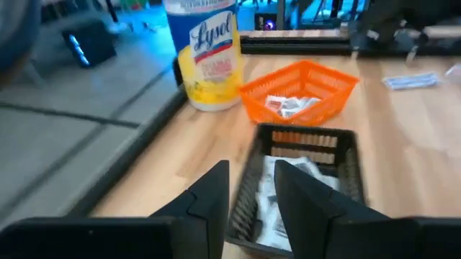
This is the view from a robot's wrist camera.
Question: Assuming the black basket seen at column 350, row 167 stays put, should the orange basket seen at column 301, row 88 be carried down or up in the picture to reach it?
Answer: down

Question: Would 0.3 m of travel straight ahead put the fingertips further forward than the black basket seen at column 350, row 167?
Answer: Yes.

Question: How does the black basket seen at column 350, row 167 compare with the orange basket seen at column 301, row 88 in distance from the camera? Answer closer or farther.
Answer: closer

